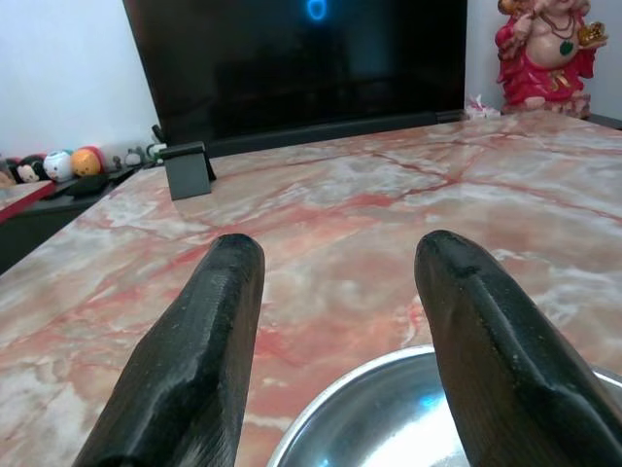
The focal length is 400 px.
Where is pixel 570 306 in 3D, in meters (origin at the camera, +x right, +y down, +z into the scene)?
(0.182, 0.052, 0.279)

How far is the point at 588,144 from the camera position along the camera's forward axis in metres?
0.579

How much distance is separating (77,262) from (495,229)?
480mm

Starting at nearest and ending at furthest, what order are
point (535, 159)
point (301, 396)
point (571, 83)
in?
point (301, 396), point (535, 159), point (571, 83)

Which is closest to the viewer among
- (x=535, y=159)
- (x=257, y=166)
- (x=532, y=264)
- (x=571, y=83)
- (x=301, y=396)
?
(x=301, y=396)

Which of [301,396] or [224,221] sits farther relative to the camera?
[224,221]

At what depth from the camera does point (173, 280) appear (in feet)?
1.302

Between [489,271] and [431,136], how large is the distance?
0.715m

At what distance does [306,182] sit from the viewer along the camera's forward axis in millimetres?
606

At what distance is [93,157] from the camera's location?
4.906 ft

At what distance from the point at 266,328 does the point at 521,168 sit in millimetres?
415

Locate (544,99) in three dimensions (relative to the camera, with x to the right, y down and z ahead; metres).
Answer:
(0.734, -0.426, 1.246)

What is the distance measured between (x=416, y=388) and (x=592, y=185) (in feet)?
1.271

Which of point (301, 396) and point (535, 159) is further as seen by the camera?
point (535, 159)

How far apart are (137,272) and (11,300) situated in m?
0.135

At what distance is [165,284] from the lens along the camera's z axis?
39.3 cm

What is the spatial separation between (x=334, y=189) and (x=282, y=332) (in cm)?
29.9

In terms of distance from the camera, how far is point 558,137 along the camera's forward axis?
0.628 meters

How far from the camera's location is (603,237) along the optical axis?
1.154ft

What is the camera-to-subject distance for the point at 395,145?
2.365ft

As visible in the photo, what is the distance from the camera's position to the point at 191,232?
0.504 m

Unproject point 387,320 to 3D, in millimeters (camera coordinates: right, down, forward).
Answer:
(55, 65, 296)

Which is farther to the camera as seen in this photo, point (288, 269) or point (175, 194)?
point (175, 194)
